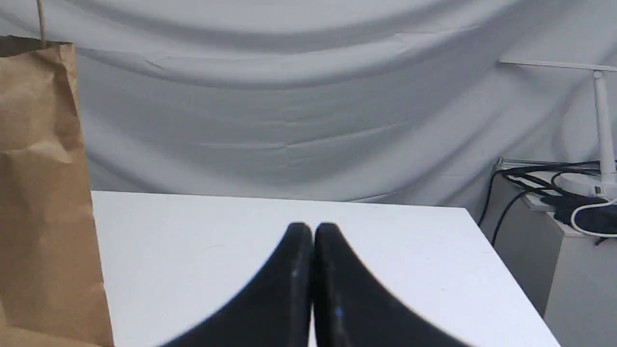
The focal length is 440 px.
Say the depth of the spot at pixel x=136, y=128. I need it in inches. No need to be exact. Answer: 45 in
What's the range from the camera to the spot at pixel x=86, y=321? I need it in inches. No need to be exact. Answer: 14 in
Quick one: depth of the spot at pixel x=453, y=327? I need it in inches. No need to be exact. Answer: 18 in
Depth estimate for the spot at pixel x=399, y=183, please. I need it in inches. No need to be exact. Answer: 51 in
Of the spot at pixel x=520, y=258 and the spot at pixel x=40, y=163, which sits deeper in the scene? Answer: the spot at pixel x=520, y=258
